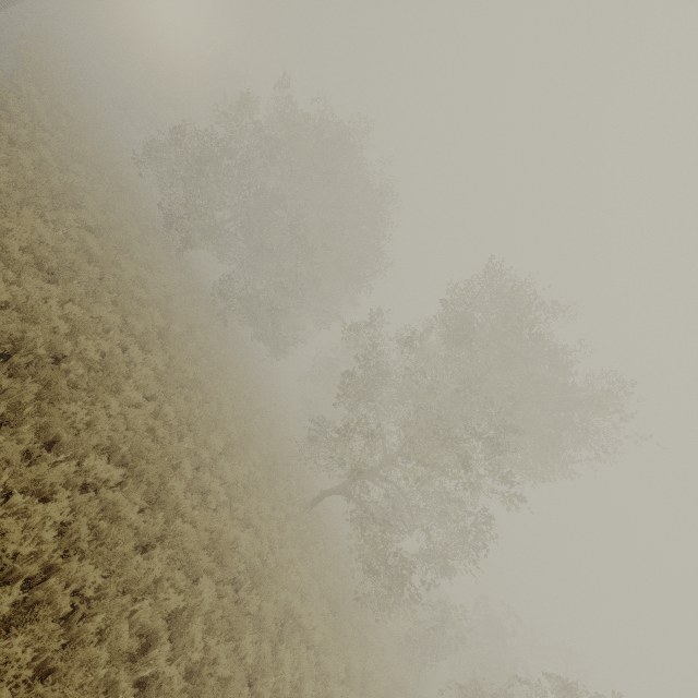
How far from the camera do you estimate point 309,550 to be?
1459 cm

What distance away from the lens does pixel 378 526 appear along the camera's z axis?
612 inches

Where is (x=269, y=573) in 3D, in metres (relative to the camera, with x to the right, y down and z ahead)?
(-2.06, 5.83, 9.08)

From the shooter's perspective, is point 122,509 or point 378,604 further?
point 378,604

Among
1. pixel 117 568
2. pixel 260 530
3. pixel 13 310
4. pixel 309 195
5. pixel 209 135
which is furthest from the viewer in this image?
pixel 309 195

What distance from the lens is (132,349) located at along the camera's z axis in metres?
9.66

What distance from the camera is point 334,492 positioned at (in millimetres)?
18422

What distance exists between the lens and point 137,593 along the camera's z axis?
558 centimetres

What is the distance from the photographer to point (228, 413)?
1452cm

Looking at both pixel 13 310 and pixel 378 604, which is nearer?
pixel 13 310

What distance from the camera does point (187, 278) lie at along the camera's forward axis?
2412 centimetres

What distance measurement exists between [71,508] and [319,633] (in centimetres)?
864

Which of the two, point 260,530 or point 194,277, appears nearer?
point 260,530

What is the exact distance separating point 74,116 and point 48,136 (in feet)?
40.3

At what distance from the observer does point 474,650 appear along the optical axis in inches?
1009

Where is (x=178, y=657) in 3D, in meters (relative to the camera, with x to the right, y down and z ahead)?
(-2.69, 4.85, 5.49)

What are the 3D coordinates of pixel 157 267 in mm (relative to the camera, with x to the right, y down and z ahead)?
(-10557, -4482, 19250)

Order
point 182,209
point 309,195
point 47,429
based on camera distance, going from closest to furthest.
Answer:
1. point 47,429
2. point 182,209
3. point 309,195

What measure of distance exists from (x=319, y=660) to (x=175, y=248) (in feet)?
85.8

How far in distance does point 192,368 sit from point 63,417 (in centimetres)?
758

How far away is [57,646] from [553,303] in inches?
770
